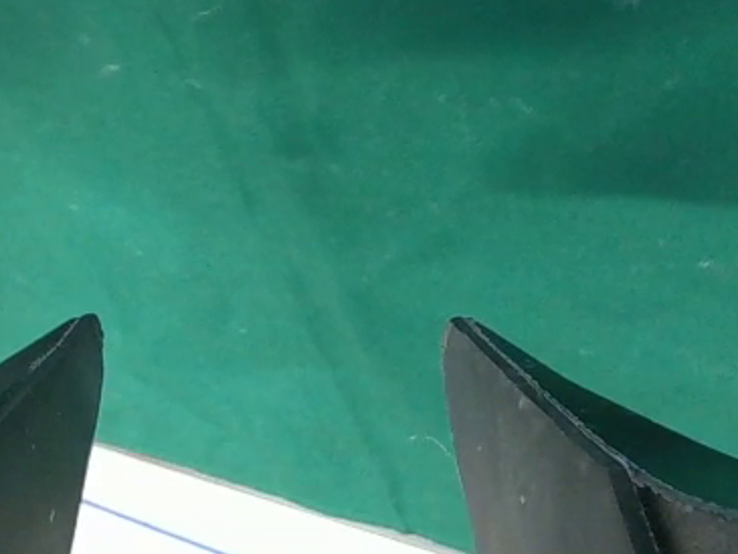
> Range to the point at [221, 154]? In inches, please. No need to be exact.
The depth is 8 in.
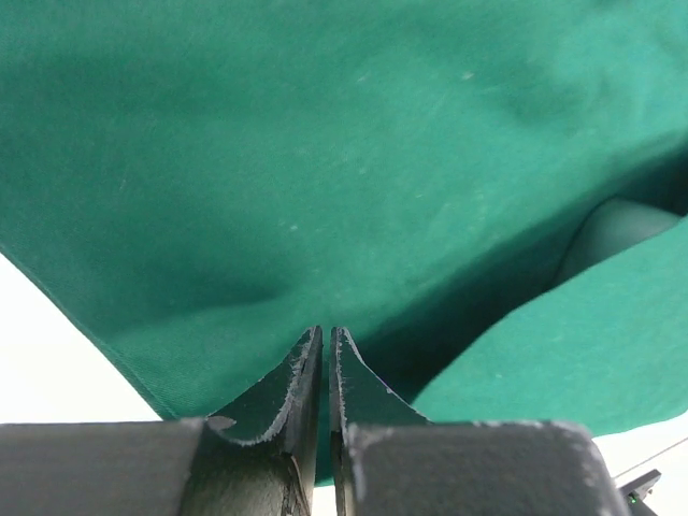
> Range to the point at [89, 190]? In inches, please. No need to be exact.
The depth is 5 in.
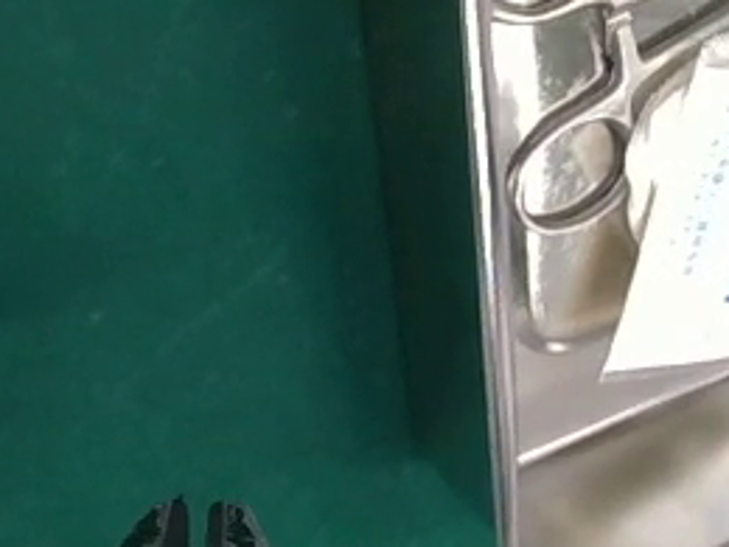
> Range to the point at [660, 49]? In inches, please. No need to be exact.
The depth is 8 in.
